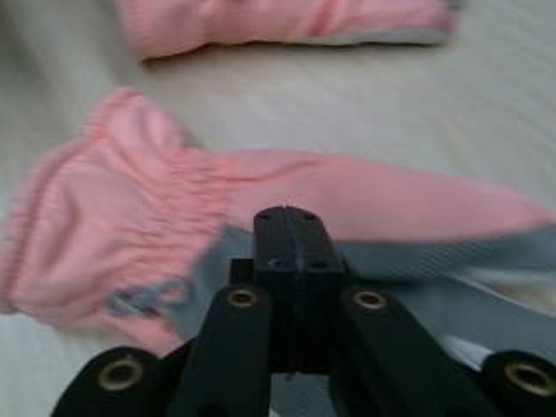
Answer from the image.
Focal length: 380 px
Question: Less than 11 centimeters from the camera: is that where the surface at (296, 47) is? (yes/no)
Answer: no

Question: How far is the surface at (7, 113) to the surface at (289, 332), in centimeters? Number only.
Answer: 19.2

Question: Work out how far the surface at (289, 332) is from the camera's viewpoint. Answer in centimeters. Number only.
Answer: 7.9

